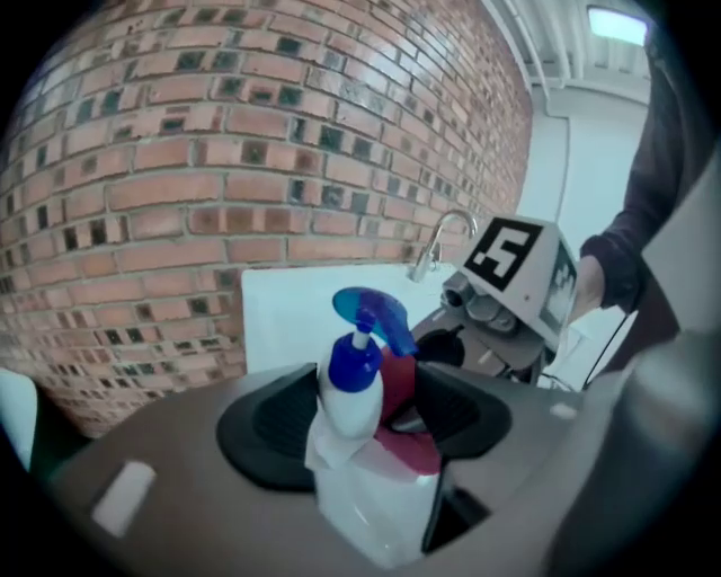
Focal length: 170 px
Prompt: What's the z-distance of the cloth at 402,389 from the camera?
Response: 12.1cm

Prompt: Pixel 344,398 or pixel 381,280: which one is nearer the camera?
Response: pixel 344,398

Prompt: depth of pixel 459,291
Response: 12.5cm

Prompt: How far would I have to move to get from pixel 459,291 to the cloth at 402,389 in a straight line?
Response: 9.0cm

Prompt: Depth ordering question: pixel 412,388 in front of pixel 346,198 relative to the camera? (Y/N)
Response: Y

